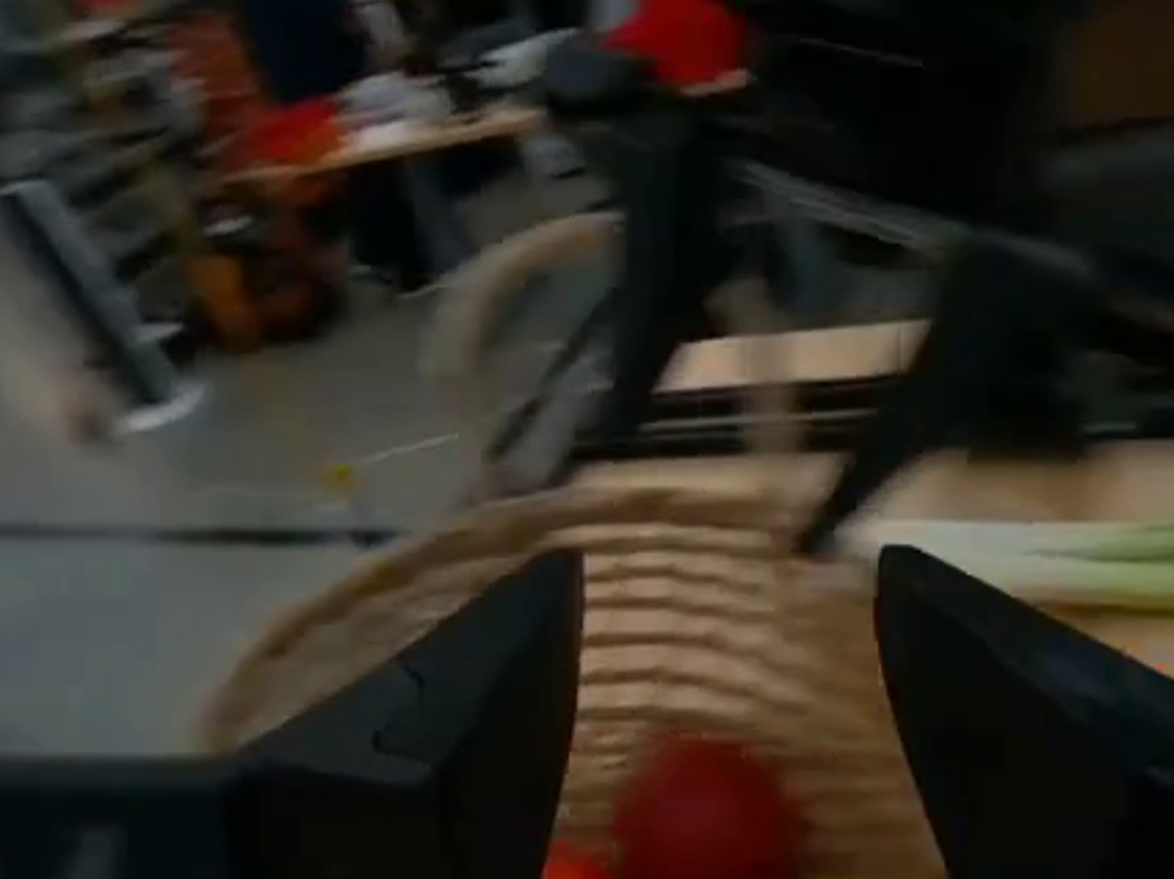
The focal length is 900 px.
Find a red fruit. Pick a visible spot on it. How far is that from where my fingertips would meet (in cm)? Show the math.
Where the fingertips would meet: pixel (746, 595), depth ≈ 11.0 cm
Red fruit: pixel (708, 827), depth ≈ 34.2 cm
Ahead = object depth - fingertip depth = 34.2 - 11.0 = 23.2 cm
Right of the fingertips ≈ 0.7 cm
Down from the fingertips ≈ 13.0 cm
Total distance = sqrt(ahead^2 + right^2 + down^2) = sqrt(23.2^2 + 0.7^2 + 13.0^2) = 26.6 cm
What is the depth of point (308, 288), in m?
3.58
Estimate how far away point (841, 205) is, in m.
0.21
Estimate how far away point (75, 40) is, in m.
3.69
